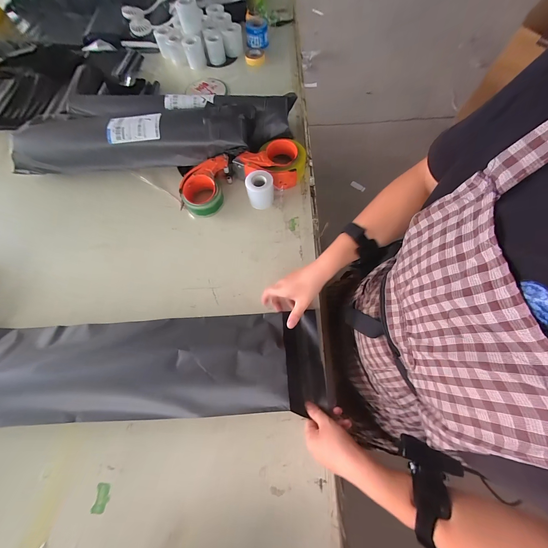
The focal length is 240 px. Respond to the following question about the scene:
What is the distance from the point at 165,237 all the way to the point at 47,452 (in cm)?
45.2

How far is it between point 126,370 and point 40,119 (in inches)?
28.24

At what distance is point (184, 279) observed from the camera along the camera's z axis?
0.535 m

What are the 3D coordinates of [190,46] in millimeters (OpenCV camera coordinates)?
(-283, -773, 806)

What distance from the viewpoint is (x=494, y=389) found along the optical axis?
7.19 inches

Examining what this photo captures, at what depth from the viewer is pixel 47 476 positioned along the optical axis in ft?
1.336

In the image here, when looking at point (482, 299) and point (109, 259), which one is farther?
point (109, 259)

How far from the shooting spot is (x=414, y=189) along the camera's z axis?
14.49 inches

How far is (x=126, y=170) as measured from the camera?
63.5 centimetres

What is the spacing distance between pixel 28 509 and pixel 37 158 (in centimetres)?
76.1

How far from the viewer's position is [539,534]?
0.236m

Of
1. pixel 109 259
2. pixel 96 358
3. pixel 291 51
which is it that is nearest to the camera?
pixel 96 358

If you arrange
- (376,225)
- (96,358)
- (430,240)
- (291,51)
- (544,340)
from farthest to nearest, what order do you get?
(291,51) > (96,358) > (376,225) > (430,240) > (544,340)

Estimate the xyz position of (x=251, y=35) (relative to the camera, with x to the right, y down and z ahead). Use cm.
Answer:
(-8.1, -87.8, 87.6)

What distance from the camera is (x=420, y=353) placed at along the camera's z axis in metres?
0.253

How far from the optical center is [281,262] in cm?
54.1

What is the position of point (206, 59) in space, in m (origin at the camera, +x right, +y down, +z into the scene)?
(-0.237, -0.753, 0.834)

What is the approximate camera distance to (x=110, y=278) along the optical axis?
55.2cm

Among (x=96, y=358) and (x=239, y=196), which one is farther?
(x=239, y=196)

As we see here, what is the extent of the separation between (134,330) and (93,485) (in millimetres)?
258

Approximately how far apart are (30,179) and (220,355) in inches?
28.49

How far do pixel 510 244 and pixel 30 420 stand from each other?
694 millimetres

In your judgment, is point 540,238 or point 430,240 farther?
point 430,240
